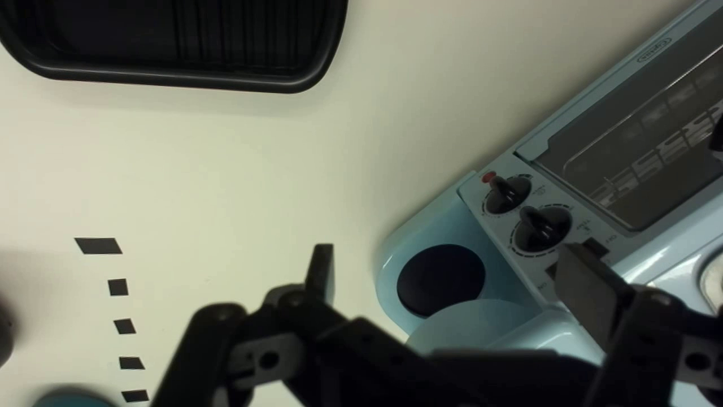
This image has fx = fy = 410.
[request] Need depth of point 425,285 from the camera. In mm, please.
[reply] 389mm.
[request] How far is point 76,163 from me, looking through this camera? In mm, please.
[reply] 362mm.
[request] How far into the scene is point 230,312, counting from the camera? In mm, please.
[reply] 108mm.
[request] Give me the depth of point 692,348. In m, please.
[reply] 0.112m.
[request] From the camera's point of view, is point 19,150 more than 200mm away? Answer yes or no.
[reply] Yes.
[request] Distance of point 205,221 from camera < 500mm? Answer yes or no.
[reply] Yes.
